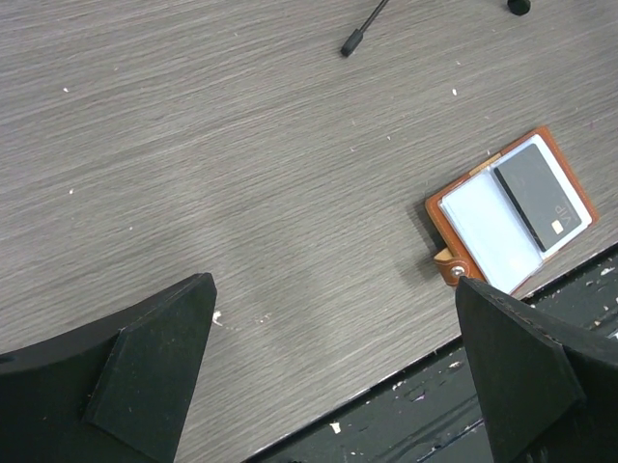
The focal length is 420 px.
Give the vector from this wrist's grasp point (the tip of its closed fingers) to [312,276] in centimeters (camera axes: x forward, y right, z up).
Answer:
(16.6, -0.6, -1.5)

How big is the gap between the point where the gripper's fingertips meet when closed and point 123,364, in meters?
0.076

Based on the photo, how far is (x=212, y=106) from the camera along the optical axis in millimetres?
320

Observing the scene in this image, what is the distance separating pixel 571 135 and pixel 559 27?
4.48 inches

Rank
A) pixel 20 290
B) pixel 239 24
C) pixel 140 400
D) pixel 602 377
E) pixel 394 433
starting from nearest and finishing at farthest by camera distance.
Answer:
pixel 602 377, pixel 140 400, pixel 20 290, pixel 394 433, pixel 239 24

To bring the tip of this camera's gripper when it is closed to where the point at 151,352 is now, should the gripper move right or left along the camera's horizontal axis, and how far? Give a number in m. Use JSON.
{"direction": "left", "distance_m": 0.046}

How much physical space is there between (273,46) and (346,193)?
0.131m

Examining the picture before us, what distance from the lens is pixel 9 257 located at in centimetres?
28.3

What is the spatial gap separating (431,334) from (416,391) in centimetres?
4.5

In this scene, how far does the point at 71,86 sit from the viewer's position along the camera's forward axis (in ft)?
1.001

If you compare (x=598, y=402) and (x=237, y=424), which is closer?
(x=598, y=402)

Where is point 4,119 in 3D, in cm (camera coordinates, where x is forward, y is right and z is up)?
(29.4, -20.3, 7.5)

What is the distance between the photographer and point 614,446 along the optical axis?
6.1 centimetres

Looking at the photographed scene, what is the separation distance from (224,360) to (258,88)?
0.205 m

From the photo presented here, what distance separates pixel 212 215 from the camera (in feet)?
1.013

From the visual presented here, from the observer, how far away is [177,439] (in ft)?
0.392

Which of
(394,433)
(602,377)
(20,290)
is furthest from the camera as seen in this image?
(394,433)

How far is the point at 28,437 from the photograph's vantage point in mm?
65

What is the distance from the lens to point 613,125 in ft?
1.283

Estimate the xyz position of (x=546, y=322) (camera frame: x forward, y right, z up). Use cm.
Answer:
(9.2, 5.5, -2.1)

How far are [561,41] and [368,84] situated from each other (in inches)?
8.53

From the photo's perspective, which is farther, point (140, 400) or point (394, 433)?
point (394, 433)

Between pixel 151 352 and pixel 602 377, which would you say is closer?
pixel 602 377

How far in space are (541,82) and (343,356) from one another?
0.316m

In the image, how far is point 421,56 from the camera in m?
0.360

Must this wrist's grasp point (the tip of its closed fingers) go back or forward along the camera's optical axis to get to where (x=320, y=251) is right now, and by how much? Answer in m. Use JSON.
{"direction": "forward", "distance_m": 0.170}

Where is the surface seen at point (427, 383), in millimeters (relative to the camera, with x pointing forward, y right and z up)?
(319, 93, -119)
